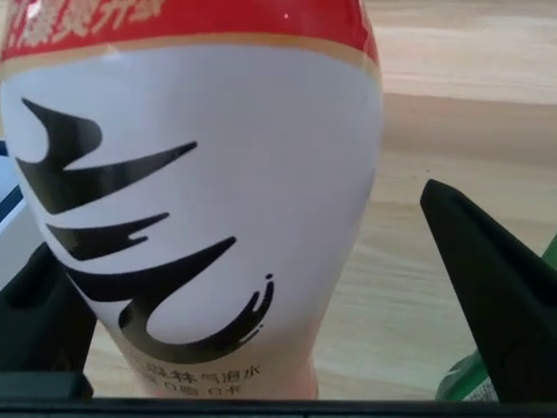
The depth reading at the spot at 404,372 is 201 mm.
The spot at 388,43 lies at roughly 431 mm from the camera.
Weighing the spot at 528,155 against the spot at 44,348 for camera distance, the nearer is the spot at 44,348.
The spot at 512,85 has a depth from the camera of 442 mm.
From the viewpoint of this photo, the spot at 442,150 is 368 mm away.
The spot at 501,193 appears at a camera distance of 321 mm.
